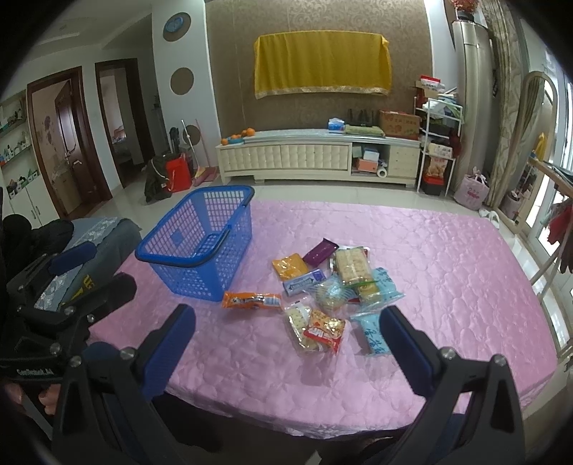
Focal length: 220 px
(1) Estimate how far from the lens pixel x=128, y=141 is. Roughly is fine.
Solution: Roughly 9ft.
(2) Determine whether pixel x=127, y=283 is positioned at a distance of less than 0.13ft from the camera. Reply YES or NO.
Solution: NO.
(3) Can you tell how far pixel x=423, y=113 is from the camera? Roughly is fine.
Solution: Roughly 4ft.
(4) how much behind pixel x=237, y=305 is pixel x=289, y=129
Roughly is fine.
Solution: Roughly 4ft.
(5) From where this photo was taken, how far away is pixel x=440, y=144? Roughly is fine.
Solution: Roughly 4ft.
